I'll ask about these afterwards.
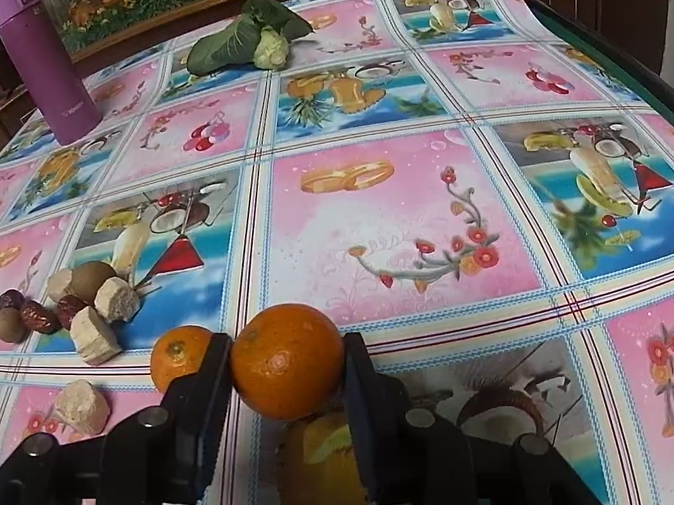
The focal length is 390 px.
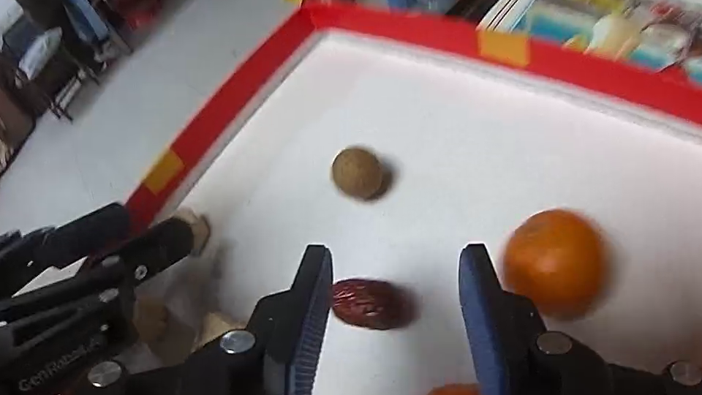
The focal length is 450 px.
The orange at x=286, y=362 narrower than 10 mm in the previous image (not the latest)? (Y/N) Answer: N
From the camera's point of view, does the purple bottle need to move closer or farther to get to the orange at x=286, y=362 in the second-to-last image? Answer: closer
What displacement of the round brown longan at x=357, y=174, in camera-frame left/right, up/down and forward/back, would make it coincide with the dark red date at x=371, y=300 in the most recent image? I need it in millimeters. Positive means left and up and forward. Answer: (-7, -41, -34)
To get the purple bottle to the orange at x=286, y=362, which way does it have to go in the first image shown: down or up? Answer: down
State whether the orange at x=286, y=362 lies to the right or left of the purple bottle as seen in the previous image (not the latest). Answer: right
